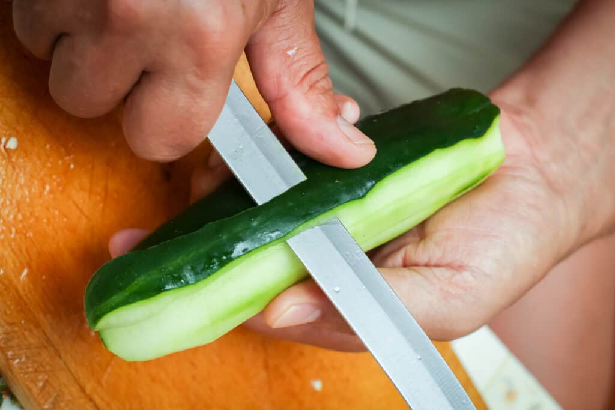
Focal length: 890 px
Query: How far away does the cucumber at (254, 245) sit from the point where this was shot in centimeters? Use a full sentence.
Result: The range from the camera to the cucumber at (254, 245) is 29.2 centimetres.
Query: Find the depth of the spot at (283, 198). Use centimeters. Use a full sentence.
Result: In camera coordinates, the spot at (283, 198) has a depth of 30.1 centimetres.
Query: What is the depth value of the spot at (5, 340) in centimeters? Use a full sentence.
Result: In camera coordinates, the spot at (5, 340) has a depth of 30.6 centimetres.
